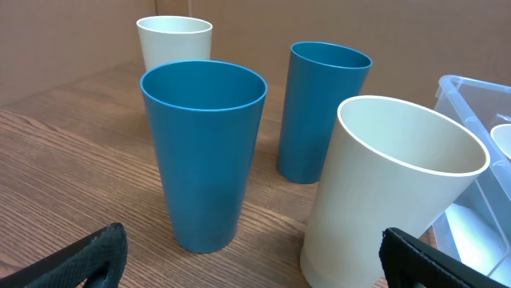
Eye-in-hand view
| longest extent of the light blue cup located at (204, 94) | 167 millimetres |
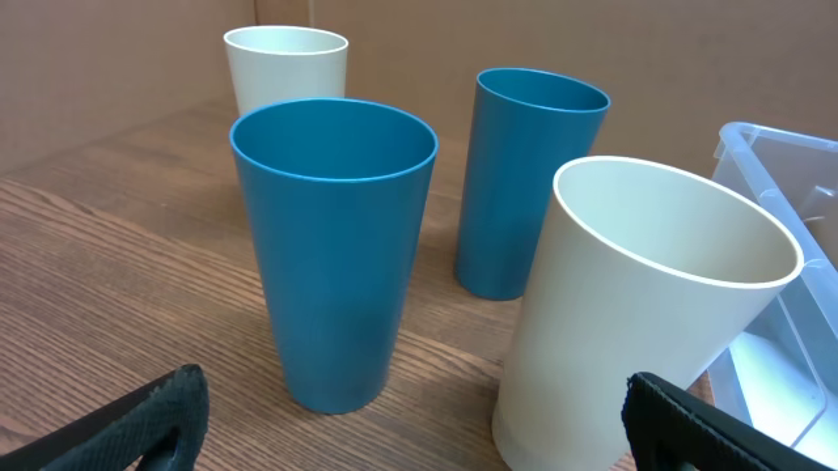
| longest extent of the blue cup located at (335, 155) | 164 millimetres |
